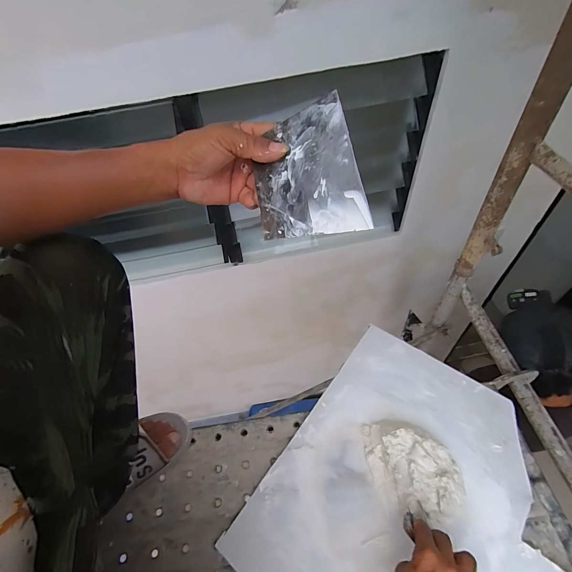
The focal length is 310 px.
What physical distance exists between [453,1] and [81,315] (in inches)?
35.31

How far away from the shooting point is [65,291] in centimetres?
35.0

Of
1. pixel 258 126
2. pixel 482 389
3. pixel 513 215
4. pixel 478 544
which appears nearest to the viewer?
pixel 258 126

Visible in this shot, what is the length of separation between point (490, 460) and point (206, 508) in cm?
48.3

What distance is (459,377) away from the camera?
61.2cm

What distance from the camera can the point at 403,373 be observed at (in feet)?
2.06

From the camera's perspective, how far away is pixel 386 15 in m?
0.64

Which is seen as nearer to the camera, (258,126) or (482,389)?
(258,126)

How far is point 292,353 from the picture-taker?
69.95 inches

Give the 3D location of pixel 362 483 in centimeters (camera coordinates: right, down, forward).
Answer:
(12.6, 32.6, 51.8)

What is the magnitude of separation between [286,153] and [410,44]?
2.069 ft

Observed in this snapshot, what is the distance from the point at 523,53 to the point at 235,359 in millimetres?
1647

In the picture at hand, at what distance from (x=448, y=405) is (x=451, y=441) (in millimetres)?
63

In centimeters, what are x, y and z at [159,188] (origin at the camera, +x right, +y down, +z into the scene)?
(-12.9, -10.0, 32.2)

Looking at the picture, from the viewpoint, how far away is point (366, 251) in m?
1.21

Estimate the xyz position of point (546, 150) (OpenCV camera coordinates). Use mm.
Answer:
(386, -201, 465)

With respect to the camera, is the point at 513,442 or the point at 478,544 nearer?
the point at 478,544

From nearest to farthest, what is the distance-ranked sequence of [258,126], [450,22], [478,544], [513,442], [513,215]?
1. [258,126]
2. [478,544]
3. [513,442]
4. [450,22]
5. [513,215]

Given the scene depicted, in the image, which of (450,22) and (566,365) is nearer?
(450,22)

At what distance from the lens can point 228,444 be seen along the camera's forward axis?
589mm

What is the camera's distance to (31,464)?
35.2 cm

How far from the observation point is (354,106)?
788mm

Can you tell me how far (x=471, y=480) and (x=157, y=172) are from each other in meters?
0.64
